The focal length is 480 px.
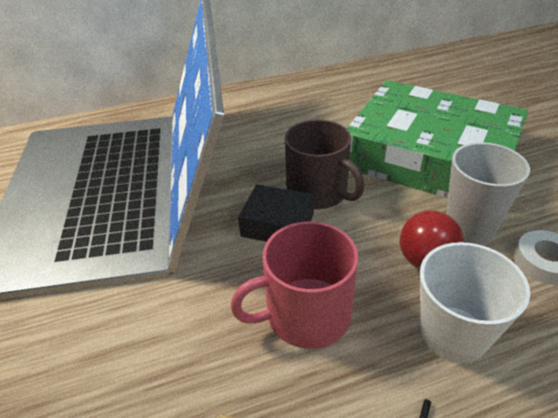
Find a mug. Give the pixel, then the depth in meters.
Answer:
[321,169], 0.570 meters

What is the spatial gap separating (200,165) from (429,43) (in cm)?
70.9

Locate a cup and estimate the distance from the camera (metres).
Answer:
[471, 295], 0.472 metres

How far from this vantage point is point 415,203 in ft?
2.02

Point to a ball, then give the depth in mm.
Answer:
(427, 235), 489 mm

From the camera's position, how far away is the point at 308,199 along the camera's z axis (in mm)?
576

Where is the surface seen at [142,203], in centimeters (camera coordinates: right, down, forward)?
(-17.6, -0.7, 61.5)

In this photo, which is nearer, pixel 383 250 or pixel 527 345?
pixel 527 345

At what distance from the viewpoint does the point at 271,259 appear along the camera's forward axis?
0.47m

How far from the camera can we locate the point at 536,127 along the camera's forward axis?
735 mm

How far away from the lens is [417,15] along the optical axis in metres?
0.92

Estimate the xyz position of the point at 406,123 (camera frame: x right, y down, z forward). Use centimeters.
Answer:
(17.4, -11.7, 64.9)

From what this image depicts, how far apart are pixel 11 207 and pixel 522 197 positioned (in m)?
0.66

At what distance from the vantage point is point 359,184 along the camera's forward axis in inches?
22.12

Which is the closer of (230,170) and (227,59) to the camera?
(230,170)

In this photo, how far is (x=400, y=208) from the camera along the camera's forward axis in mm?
608

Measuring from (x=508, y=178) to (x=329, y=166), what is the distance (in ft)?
0.66

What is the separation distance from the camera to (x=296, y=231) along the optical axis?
471 mm

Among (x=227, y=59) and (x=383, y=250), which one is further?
(x=227, y=59)

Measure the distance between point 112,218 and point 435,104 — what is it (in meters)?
0.47
